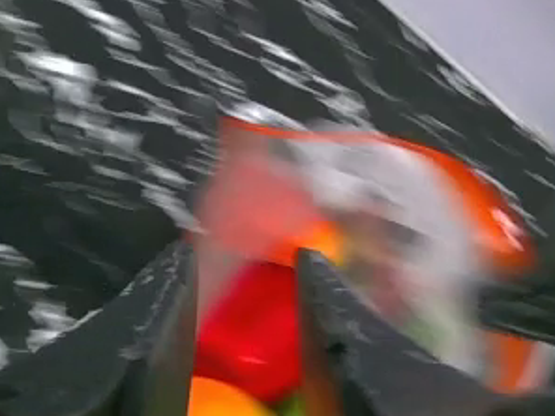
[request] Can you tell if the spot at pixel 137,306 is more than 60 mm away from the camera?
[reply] yes
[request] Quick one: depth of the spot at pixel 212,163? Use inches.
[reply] 19.8
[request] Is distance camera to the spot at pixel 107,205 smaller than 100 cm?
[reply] yes
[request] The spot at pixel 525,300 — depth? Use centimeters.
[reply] 22.9
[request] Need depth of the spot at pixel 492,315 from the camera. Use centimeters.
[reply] 23.4
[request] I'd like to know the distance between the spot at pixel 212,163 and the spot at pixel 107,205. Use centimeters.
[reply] 8.0
